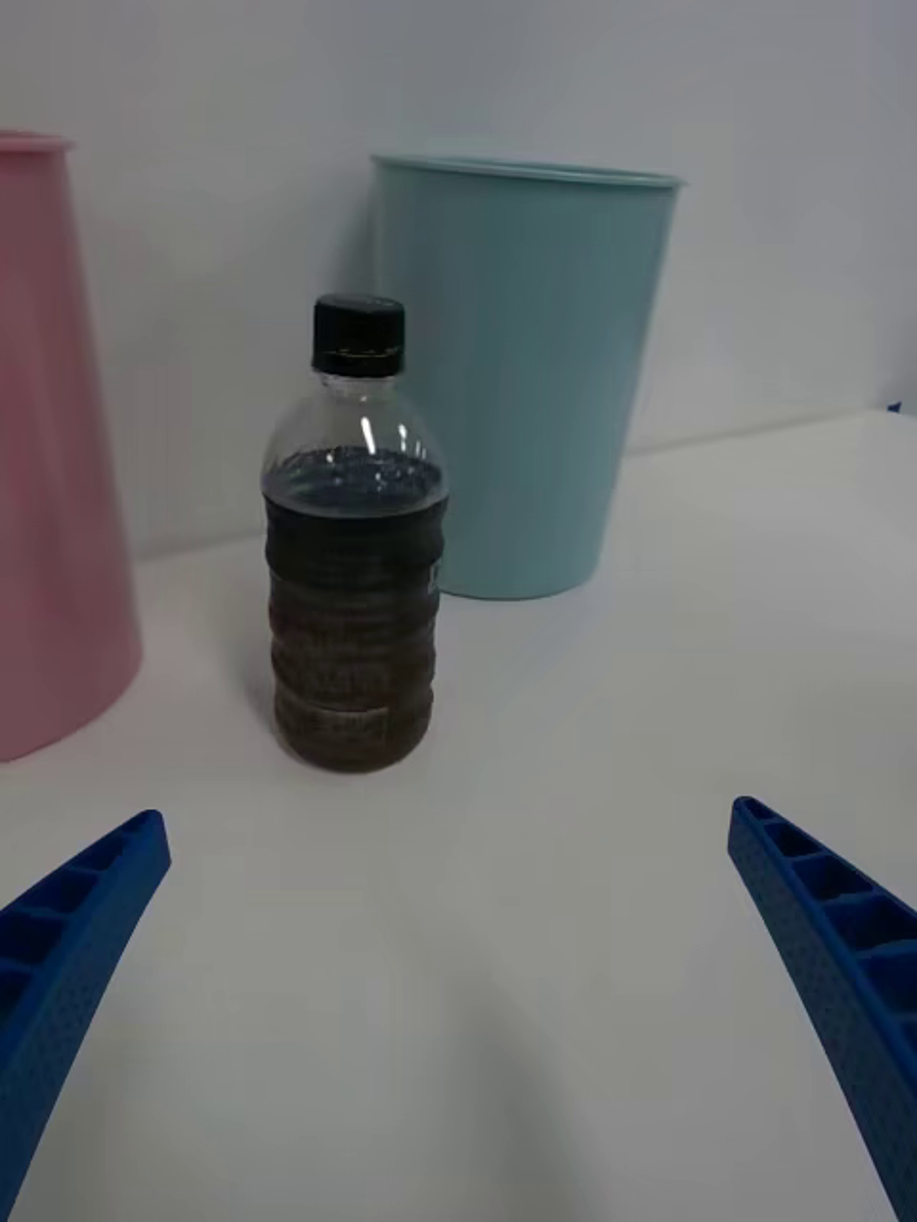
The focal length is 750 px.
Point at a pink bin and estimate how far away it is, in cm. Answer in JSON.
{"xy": [48, 440], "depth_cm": 27.3}
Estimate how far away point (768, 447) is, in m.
0.71
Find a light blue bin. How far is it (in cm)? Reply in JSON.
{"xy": [516, 361], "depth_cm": 37.1}
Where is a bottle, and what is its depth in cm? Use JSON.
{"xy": [358, 539], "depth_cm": 25.8}
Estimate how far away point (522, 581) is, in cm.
44.0
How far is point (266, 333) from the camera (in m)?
0.43
